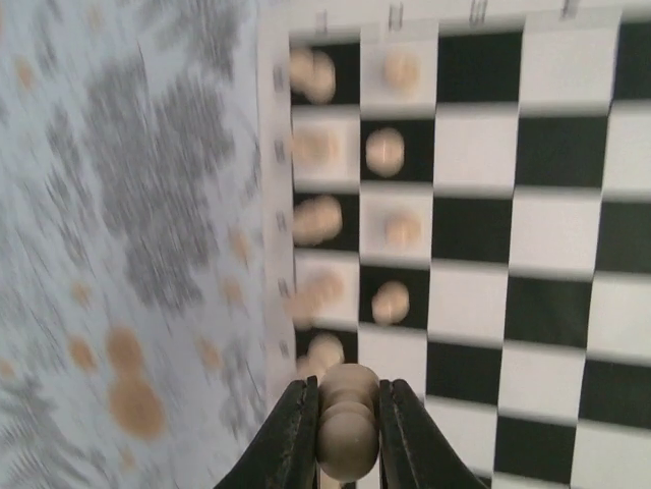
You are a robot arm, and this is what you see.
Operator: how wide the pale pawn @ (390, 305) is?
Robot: Around 19 mm
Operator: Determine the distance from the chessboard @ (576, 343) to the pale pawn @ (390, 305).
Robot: Around 90 mm
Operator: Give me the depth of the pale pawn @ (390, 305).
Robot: Around 231 mm
